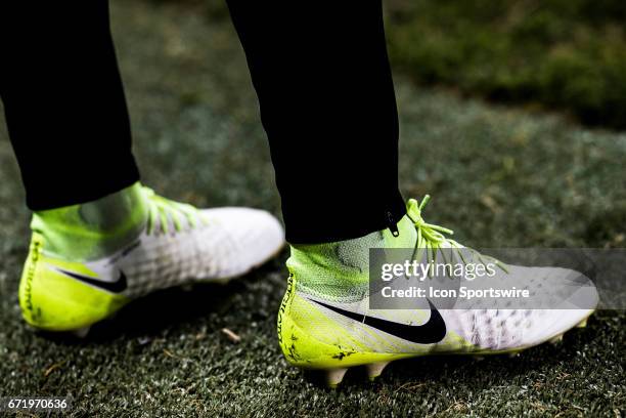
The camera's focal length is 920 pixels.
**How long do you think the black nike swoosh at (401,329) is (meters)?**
About 0.129 m

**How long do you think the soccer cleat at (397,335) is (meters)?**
About 0.283 m

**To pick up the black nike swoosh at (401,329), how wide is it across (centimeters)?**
About 4.3 cm

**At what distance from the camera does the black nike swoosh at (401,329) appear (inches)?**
About 33.3 in

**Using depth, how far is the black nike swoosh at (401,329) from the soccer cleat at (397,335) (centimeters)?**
About 0.7 cm

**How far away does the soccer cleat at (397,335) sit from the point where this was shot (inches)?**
About 33.3 in

